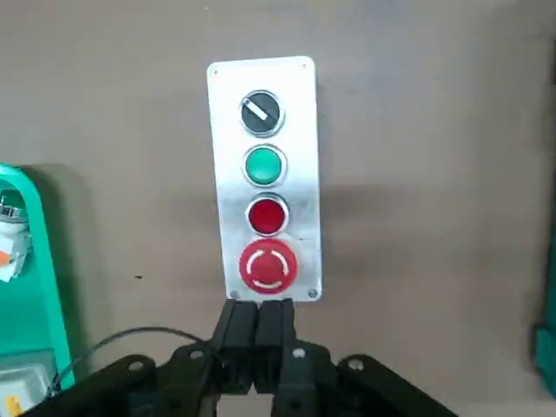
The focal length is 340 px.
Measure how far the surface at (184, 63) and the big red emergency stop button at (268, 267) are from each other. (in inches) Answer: 7.3in
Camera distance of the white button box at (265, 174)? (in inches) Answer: 8.6in
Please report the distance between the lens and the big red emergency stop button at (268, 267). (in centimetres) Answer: 22.0cm
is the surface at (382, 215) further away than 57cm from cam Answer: No
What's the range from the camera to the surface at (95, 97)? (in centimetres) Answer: 29.2cm
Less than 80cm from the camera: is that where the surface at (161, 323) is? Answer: Yes
